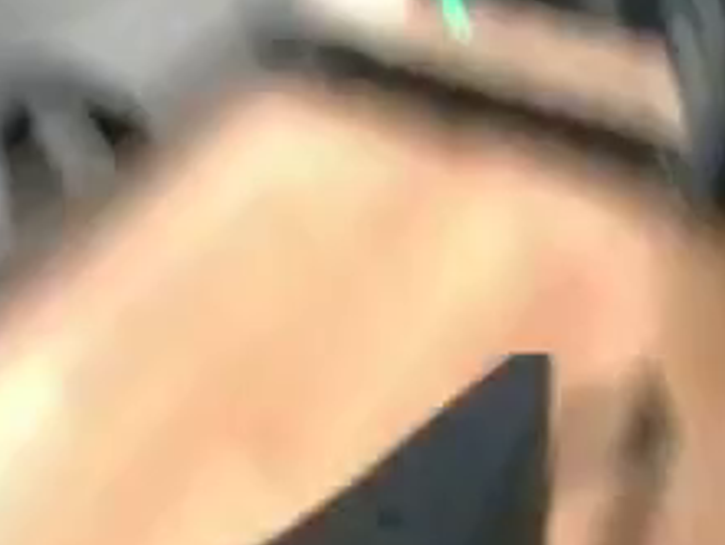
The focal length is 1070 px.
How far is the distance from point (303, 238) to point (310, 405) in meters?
0.141

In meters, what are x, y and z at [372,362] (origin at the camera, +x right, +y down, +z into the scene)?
(0.008, 0.048, 0.591)

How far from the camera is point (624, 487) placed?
52.6cm

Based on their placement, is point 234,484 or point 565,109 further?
point 565,109

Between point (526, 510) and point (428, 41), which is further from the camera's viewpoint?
point (428, 41)

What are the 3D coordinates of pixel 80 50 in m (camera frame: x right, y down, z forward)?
(-0.634, -0.519, 2.634)

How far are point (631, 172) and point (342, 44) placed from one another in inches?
9.85

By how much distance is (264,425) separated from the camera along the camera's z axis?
552 mm

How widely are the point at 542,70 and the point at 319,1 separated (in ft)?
0.693

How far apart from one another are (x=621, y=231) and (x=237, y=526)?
330mm

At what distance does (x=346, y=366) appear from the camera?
0.588 metres

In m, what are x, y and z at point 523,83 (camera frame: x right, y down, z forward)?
(0.127, -0.148, 0.822)

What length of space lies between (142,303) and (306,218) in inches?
4.71

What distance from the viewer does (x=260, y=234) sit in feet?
2.210

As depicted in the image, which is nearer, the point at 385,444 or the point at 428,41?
the point at 385,444

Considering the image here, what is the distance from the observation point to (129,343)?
595 mm

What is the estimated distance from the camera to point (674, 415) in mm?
566

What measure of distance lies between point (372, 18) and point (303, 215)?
26.9 centimetres

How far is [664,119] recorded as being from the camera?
2.579ft

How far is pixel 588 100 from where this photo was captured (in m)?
0.802

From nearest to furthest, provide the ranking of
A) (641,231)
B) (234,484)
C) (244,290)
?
(234,484)
(244,290)
(641,231)

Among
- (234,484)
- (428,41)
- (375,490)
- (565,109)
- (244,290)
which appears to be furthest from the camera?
(428,41)

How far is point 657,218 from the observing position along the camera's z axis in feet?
2.331
